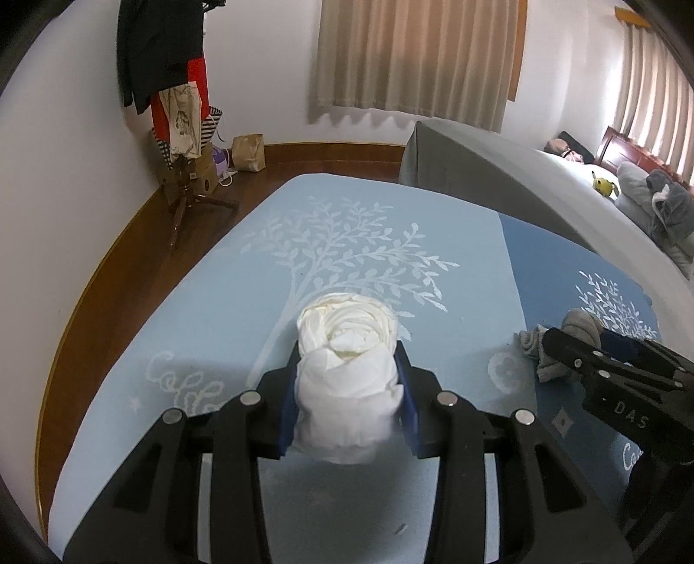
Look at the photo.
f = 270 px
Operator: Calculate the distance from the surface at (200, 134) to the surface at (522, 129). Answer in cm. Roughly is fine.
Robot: Around 261 cm, point to point.
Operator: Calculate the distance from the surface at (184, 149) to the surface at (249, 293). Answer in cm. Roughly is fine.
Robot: Around 108 cm, point to point.
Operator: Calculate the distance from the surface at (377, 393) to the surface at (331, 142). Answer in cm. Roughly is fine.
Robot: Around 200 cm, point to point.
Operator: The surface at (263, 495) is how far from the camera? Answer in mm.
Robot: Maybe 90 mm.
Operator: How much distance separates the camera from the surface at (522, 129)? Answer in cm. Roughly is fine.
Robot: Maybe 182 cm.
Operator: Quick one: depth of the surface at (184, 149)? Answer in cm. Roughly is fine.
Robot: 86 cm.
